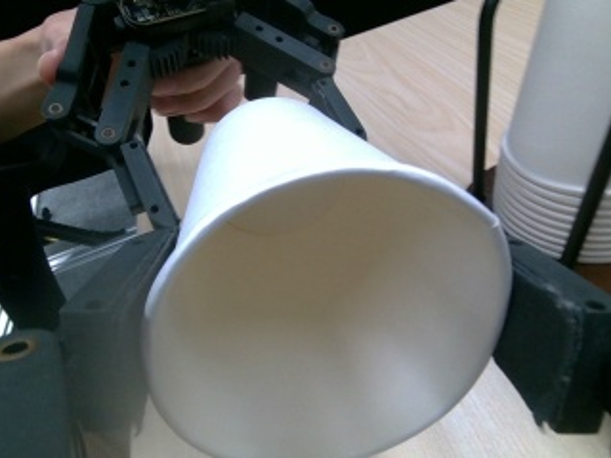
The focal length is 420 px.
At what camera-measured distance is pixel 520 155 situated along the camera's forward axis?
0.632ft

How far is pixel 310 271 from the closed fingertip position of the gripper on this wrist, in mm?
22

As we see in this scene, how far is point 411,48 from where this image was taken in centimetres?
42.4

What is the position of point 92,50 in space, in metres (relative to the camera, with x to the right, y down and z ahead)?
(-0.087, -0.073, 0.163)

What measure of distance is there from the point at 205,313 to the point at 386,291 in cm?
4.6

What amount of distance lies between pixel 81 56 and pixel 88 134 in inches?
1.17

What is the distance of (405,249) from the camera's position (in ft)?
0.333

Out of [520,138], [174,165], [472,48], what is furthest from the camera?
[472,48]

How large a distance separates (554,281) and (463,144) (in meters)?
0.246

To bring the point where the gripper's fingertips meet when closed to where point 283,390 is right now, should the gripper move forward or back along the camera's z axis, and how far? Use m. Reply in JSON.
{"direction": "back", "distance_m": 0.020}

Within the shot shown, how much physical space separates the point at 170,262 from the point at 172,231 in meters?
0.029

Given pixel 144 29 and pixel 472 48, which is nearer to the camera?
pixel 144 29

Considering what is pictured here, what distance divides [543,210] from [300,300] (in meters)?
0.134

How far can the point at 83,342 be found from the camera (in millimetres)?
62

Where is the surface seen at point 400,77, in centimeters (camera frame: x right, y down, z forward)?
(8.7, -14.0, 38.8)

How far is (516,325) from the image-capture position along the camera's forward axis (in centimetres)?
8.1

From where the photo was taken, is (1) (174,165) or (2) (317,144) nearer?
(2) (317,144)

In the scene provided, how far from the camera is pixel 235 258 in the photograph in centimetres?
13.3

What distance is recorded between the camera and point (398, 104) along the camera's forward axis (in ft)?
1.167

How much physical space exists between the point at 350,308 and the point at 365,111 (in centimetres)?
27.6

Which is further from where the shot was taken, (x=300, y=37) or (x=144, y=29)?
(x=300, y=37)

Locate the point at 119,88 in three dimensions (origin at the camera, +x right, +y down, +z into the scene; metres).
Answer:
(-0.072, -0.054, 0.155)

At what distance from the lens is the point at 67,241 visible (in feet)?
4.487

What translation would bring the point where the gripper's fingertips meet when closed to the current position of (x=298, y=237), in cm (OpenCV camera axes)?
(-0.5, -0.3, 3.8)

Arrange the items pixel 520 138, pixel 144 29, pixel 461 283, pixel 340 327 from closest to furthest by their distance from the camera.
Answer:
pixel 461 283
pixel 340 327
pixel 144 29
pixel 520 138

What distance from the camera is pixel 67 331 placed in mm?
62

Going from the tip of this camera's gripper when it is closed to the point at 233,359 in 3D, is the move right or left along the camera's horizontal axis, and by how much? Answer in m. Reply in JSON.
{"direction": "left", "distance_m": 0.019}
